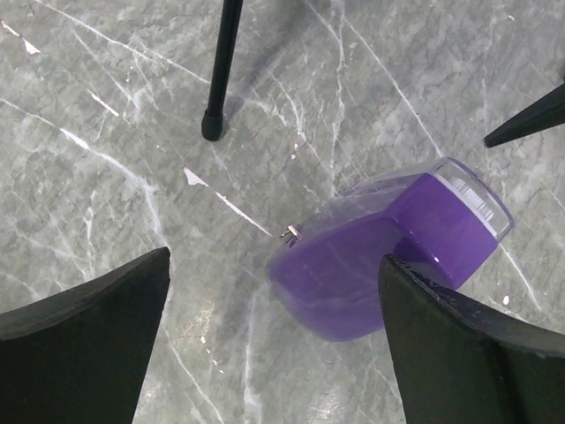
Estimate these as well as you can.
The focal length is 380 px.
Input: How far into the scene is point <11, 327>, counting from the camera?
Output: Around 7.3 centimetres.
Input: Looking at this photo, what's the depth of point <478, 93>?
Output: Roughly 37.2 centimetres.
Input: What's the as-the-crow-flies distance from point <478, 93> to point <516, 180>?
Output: About 9.4 centimetres, straight-line.
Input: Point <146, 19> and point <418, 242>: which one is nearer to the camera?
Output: Point <418, 242>, by the look of it.
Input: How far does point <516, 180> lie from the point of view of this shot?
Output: Around 35.5 centimetres.
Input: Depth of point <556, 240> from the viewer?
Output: Estimated at 34.5 centimetres.
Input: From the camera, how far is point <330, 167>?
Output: I'd say 34.6 centimetres.
